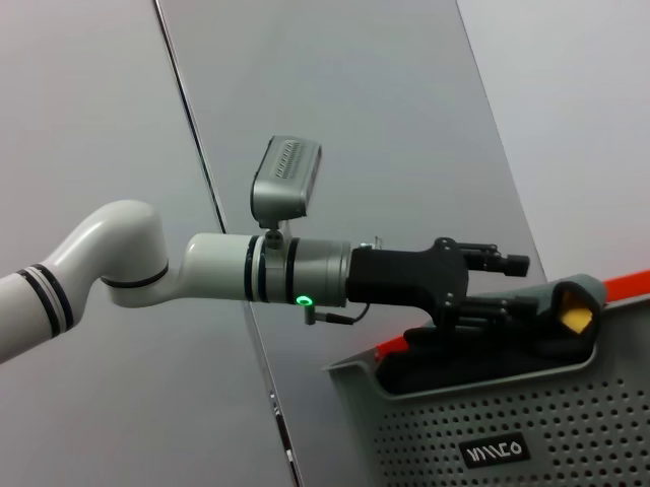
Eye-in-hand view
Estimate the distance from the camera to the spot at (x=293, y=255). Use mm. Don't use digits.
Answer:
Five hundred millimetres.
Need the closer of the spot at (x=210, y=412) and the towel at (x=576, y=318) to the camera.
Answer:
The towel at (x=576, y=318).
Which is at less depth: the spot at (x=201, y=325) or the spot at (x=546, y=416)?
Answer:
The spot at (x=546, y=416).
